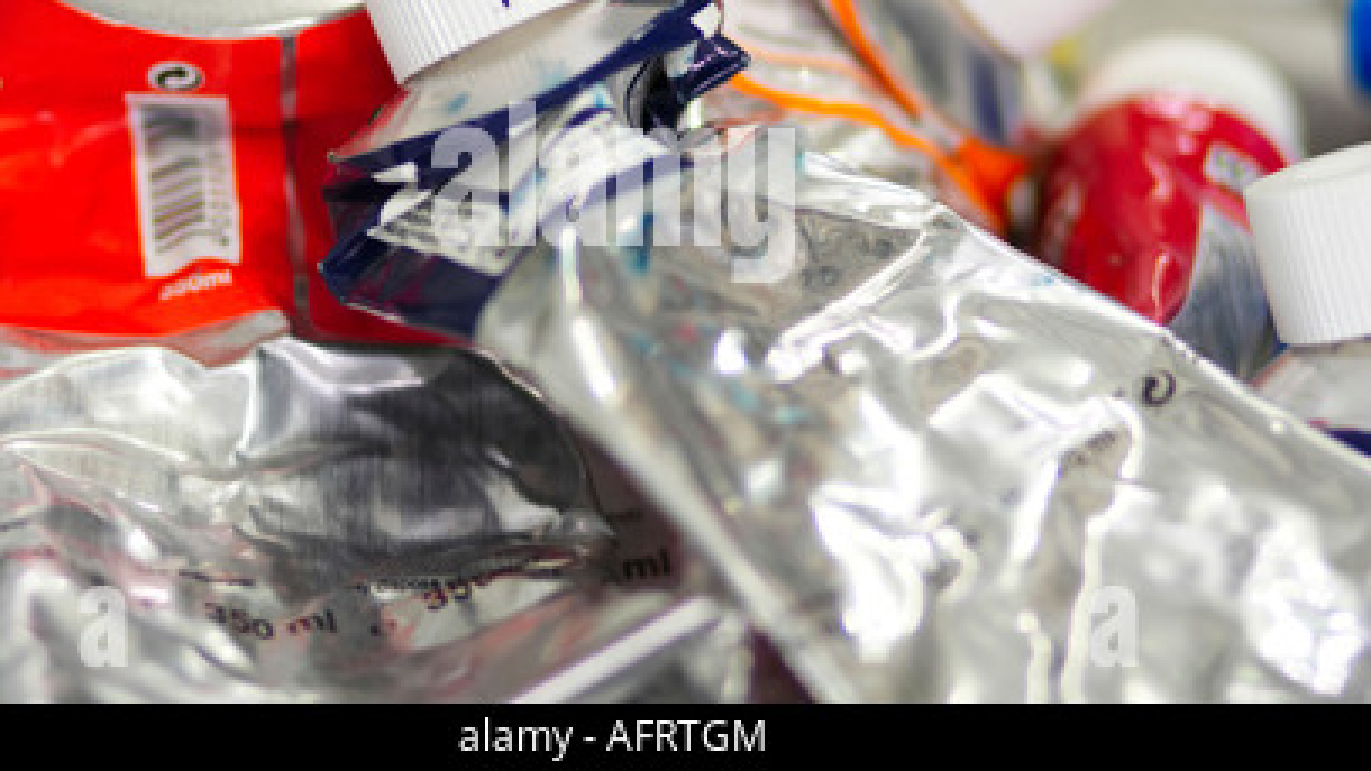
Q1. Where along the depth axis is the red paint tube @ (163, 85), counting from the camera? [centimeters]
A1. 32.4 cm.

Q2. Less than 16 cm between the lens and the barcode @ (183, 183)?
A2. No.

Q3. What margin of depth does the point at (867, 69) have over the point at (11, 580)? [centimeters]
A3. 6.9 cm.

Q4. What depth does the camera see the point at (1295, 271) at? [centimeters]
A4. 31.6 cm.

